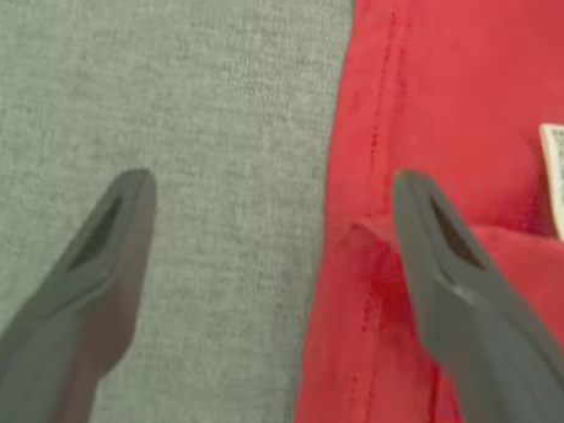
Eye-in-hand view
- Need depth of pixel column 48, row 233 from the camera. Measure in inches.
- around 5.8in
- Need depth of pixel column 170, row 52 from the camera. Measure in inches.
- around 6.4in
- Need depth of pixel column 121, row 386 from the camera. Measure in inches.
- around 5.6in
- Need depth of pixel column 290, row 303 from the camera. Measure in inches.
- around 6.1in
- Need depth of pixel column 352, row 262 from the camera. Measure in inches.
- around 5.9in
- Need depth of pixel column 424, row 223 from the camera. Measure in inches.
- around 3.6in
